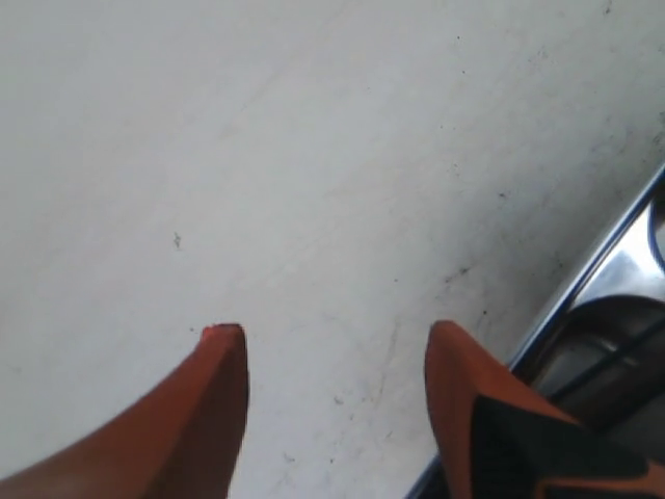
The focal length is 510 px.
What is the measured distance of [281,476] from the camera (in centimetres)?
19.1

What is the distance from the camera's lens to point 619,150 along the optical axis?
185mm

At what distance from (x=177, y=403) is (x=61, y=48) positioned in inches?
9.50

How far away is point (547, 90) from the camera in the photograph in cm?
19.6

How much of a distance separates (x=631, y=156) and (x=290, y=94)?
0.135 metres

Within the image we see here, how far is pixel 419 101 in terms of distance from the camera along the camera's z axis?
208 millimetres

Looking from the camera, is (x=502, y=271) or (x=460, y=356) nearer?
(x=460, y=356)

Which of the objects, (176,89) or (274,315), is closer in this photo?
(274,315)

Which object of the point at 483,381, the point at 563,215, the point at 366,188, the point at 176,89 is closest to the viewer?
the point at 483,381

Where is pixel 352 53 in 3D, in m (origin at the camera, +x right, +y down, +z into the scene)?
(0.009, -0.074, 0.220)

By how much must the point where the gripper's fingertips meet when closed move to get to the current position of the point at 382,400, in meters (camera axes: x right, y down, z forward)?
(0.017, 0.032, 0.068)

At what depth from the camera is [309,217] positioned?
0.209 m

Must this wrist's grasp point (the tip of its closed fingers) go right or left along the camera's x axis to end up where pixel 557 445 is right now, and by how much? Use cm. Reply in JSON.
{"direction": "right", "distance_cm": 2.9}

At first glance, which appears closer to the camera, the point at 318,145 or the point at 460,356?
the point at 460,356

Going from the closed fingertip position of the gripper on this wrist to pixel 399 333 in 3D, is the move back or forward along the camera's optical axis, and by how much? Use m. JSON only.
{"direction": "forward", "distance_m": 0.071}

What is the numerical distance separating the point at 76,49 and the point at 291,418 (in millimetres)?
206

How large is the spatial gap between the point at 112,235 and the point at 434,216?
14.2 cm

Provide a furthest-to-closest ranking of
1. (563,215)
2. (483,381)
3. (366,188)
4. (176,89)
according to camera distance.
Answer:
(176,89), (366,188), (563,215), (483,381)

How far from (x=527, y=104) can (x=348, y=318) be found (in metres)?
0.107

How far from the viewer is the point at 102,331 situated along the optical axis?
22.2cm

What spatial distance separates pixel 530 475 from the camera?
64 mm

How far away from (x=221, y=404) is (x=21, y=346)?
18.0cm

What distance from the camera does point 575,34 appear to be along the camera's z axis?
198 millimetres

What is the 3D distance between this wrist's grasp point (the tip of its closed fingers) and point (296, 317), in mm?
84

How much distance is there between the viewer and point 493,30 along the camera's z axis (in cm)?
20.6

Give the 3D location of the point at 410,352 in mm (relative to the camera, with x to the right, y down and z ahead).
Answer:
(29, 47, 188)

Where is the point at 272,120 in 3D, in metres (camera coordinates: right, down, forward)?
(-0.026, -0.046, 0.223)
